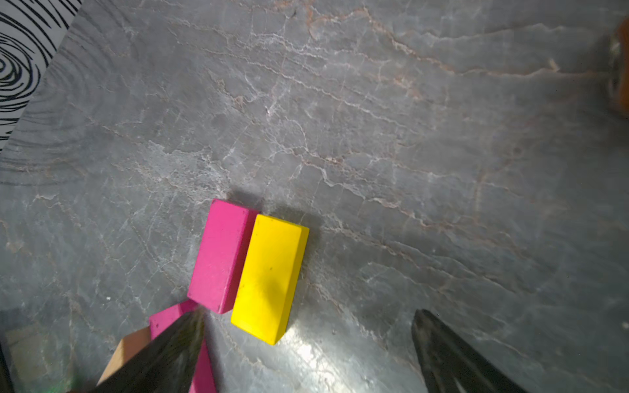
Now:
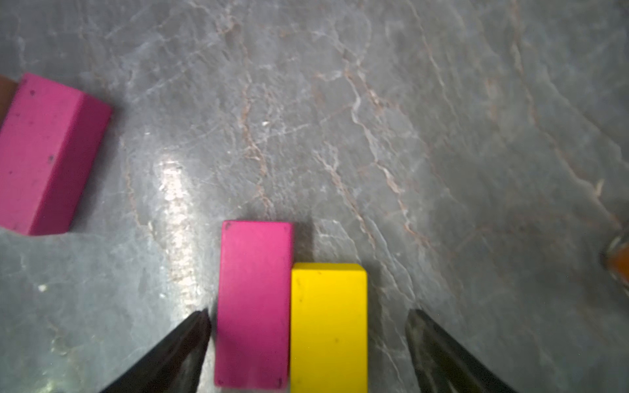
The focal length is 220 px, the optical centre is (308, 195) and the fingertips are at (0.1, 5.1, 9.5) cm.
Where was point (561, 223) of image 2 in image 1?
[548, 117]
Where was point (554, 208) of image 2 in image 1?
[528, 112]
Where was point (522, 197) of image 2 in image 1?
[494, 128]
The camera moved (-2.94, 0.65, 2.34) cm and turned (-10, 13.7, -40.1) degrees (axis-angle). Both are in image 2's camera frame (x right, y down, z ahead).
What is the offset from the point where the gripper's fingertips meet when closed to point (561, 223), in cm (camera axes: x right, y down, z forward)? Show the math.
In image 1: (548, 117)
Lens distortion: small
Corrected for the turn = (548, 117) rotated by (10, -13.7, 40.1) degrees = (465, 225)
Shift in x = 465 − 561 = -96 px
Pixels from centre = 465 − 308 = 157 px
Depth = (focal length × move right − pixels from centre × move ahead) / shift = (220 × (-2.94) − 157 × 2.34) / (-96) = (-646.8 − 367.38) / (-96) = -1014.18 / (-96) = 10.6 cm
Right of the camera = (x − centre x) × depth / focal length = (561 − 308) × 10.6 / 220 = 12.2 cm
Down from the camera = (y − centre y) × depth / focal length = (223 − 195) × 10.6 / 220 = 1.3 cm
Offset = (right, down, depth) − fingertips = (12.2, 1.3, 10.6) − (0.1, 5.1, 9.5) = (12.1, -3.8, 1.1) cm
Between the fingers? no
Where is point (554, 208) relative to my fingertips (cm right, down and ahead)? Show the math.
In image 1: (528, 112)
Lens distortion: small
Corrected for the turn = (528, 112) rotated by (10, -13.7, 40.1) degrees = (459, 212)
Shift in x = 459 − 554 = -95 px
Pixels from centre = 459 − 308 = 151 px
Depth = (focal length × move right − pixels from centre × move ahead) / shift = (220 × (-2.94) − 151 × 2.34) / (-95) = (-646.8 − 353.34) / (-95) = -1000.14 / (-95) = 10.5 cm
Right of the camera = (x − centre x) × depth / focal length = (554 − 308) × 10.5 / 220 = 11.7 cm
Down from the camera = (y − centre y) × depth / focal length = (208 − 195) × 10.5 / 220 = 0.6 cm
Offset = (right, down, depth) − fingertips = (11.7, 0.6, 10.5) − (0.1, 5.1, 9.5) = (11.6, -4.5, 1.0) cm
Between the fingers? no
